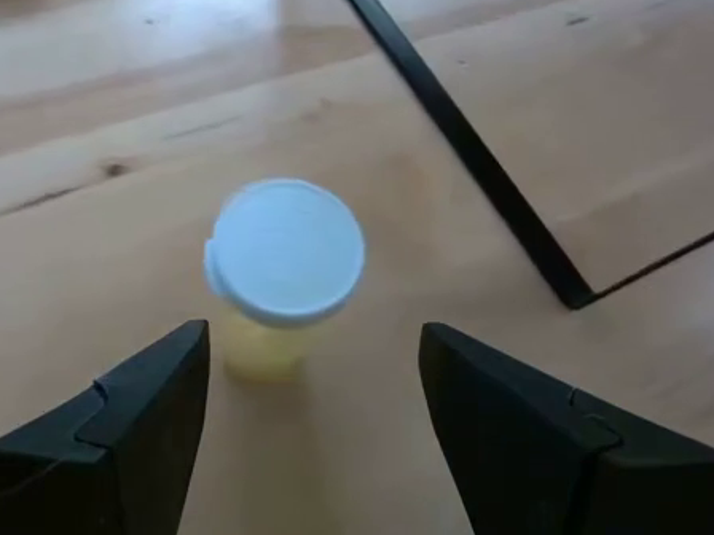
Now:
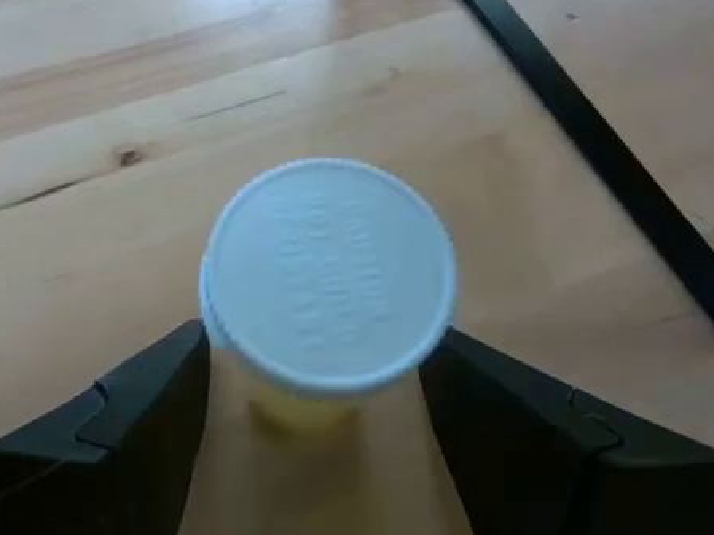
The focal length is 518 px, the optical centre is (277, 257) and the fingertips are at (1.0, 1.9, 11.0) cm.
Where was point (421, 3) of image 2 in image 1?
[346, 48]
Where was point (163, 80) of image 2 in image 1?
[141, 105]
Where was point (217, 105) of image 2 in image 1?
[186, 127]
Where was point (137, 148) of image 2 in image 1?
[120, 162]
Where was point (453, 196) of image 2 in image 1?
[371, 202]
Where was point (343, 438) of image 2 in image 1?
[293, 383]
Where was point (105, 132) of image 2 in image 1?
[93, 149]
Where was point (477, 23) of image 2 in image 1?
[390, 64]
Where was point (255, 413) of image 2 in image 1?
[226, 369]
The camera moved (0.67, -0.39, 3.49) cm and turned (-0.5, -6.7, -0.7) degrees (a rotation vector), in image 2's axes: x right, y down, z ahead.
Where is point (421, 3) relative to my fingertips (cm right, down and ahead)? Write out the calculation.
Same point in image 1: (346, 48)
Lens distortion: small
Without the rotation = (346, 48) rotated by (0.5, 6.7, 0.7) degrees = (412, 39)
Disparity in y = 39 - 3 = 36 px
Pixels from centre = 39 - 257 = -218 px
Depth = (focal length × move down - pixels from centre × move ahead) / disparity = (518 × (-0.39) - (-218) × 3.49) / 36 = (-202.02 - (-760.82)) / 36 = 558.8 / 36 = 15.5 cm
Right of the camera = (x - centre x) × depth / focal length = (421 - 277) × 15.5 / 518 = 4.3 cm
Down from the camera = (y - centre y) × depth / focal length = (3 - 257) × 15.5 / 518 = -7.6 cm
Offset = (right, down, depth) - fingertips = (4.3, -7.6, 15.5) - (1.0, 1.9, 11.0) = (3.3, -9.5, 4.5) cm
Between the fingers? no
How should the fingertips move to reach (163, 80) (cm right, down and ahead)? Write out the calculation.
Same point in image 1: (141, 105)
Lens distortion: small
Without the rotation = (141, 105) rotated by (0.5, 6.7, 0.7) degrees = (206, 102)
Disparity in x = 206 - 163 = 43 px
Pixels from centre = 206 - 277 = -71 px
Depth = (focal length × move right - pixels from centre × move ahead) / disparity = (518 × 0.67 - (-71) × 3.49) / 43 = (347.06 - (-247.79)) / 43 = 594.85 / 43 = 13.8 cm
Right of the camera = (x - centre x) × depth / focal length = (163 - 277) × 13.8 / 518 = -3.0 cm
Down from the camera = (y - centre y) × depth / focal length = (80 - 257) × 13.8 / 518 = -4.7 cm
Offset = (right, down, depth) - fingertips = (-3.0, -4.7, 13.8) - (1.0, 1.9, 11.0) = (-4.0, -6.6, 2.8) cm
Between the fingers? no
